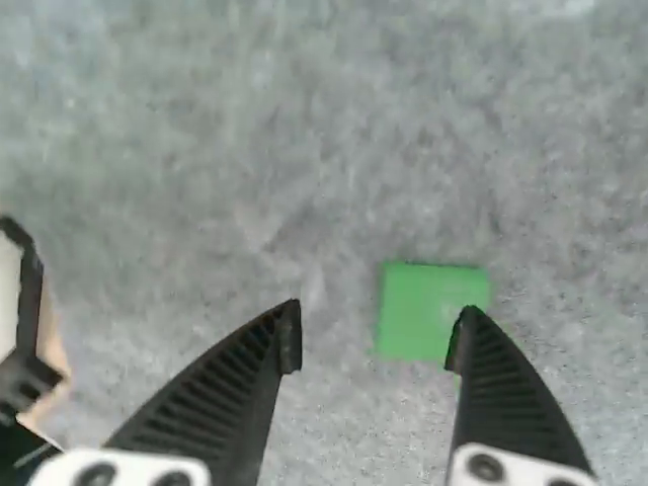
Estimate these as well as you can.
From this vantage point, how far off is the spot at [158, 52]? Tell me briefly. Close to 14.2 cm.
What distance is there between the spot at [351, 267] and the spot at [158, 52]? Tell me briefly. Close to 9.5 cm.
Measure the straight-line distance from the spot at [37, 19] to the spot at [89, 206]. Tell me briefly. My estimate is 6.0 cm.
